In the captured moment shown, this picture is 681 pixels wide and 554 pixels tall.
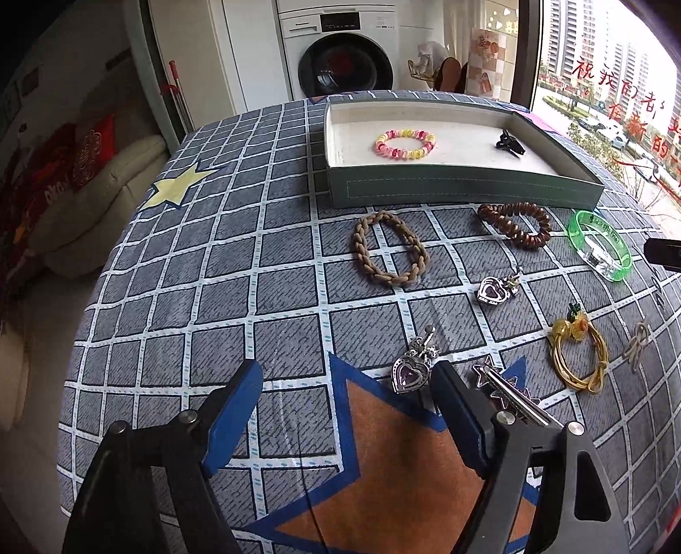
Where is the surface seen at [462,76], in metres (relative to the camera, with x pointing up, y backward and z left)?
(0.947, -0.882, -0.557)

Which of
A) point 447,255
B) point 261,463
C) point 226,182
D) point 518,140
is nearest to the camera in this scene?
point 261,463

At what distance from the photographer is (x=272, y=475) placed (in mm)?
93

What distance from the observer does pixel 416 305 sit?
0.141 metres

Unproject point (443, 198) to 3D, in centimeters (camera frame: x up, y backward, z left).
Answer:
(6.2, -19.2, -8.0)

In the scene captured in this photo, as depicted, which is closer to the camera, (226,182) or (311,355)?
(311,355)

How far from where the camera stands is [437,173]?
173 millimetres

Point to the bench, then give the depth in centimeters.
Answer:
(191, 273), 17.7 centimeters

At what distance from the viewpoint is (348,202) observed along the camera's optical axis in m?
0.195

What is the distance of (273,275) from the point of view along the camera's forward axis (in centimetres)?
16.5

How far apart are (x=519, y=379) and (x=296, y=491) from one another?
0.396 feet

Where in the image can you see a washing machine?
(343,57)

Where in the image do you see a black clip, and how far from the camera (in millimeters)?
[510, 144], 243 millimeters

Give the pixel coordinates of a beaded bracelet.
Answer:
(404, 144)

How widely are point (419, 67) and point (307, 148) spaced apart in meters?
1.284

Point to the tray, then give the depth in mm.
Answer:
(455, 187), 182 mm

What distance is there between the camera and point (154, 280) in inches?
6.99

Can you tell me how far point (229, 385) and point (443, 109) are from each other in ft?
1.305

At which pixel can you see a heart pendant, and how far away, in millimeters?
(413, 368), 119 millimeters

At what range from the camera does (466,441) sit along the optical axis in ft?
0.219

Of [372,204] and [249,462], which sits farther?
[372,204]

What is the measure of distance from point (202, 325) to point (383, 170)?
0.156 metres

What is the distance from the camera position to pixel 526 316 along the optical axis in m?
0.129
